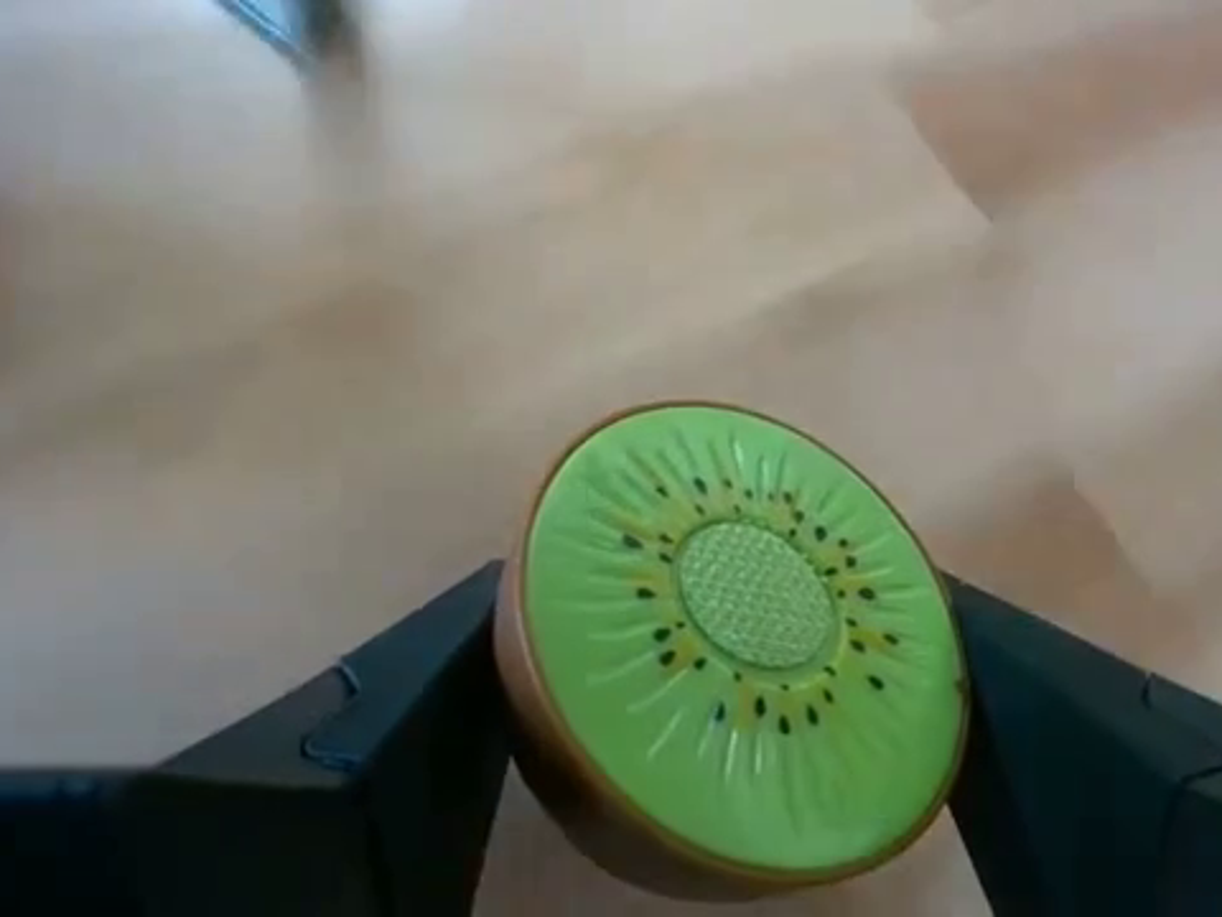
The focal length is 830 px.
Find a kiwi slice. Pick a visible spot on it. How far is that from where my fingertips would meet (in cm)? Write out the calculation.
Where the fingertips would meet: pixel (708, 609), depth ≈ 11.0 cm
Kiwi slice: pixel (731, 640), depth ≈ 7.7 cm
Ahead = object depth - fingertip depth = 7.7 - 11.0 = -3.3 cm
Right of the fingertips ≈ -0.1 cm
Down from the fingertips ≈ -0.3 cm
Distance = sqrt(ahead^2 + right^2 + down^2) = sqrt((-3.3)^2 + (-0.1)^2 + (-0.3)^2) = 3.3 cm
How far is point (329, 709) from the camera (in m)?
0.066
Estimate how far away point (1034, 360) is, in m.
0.152
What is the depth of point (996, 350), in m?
0.151
